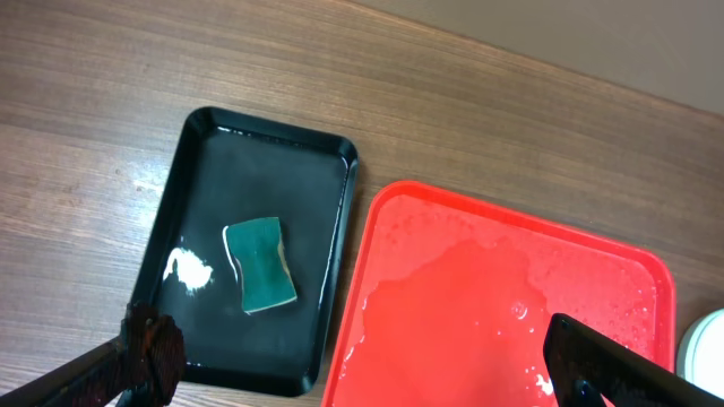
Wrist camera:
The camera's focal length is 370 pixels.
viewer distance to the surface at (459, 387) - 41 cm
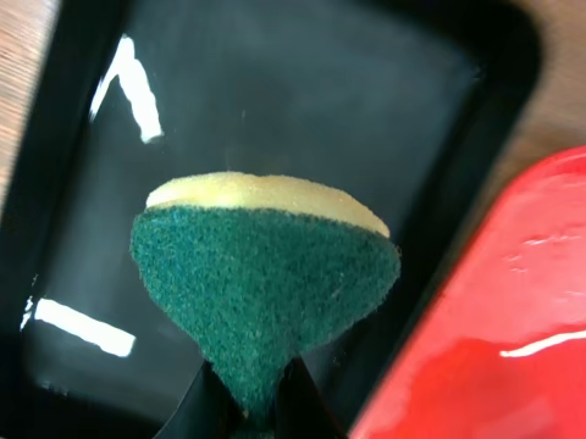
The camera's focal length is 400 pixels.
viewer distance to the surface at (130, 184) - 20 cm
